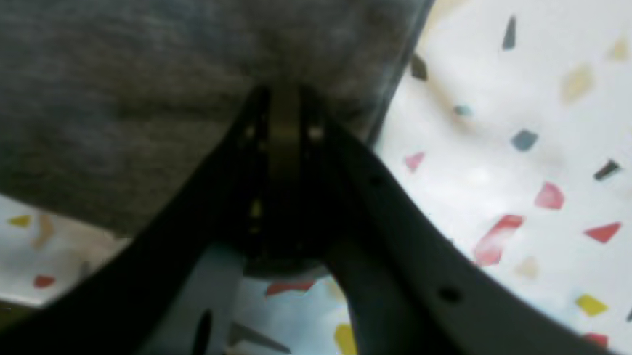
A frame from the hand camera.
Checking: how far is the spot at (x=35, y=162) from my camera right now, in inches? 5 in
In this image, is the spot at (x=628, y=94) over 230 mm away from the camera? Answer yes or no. No
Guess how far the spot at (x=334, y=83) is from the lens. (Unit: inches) 4 in
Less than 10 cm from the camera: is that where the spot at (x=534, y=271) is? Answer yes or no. No
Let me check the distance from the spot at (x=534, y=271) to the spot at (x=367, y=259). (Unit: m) 0.09 m
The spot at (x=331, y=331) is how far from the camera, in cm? 14 cm
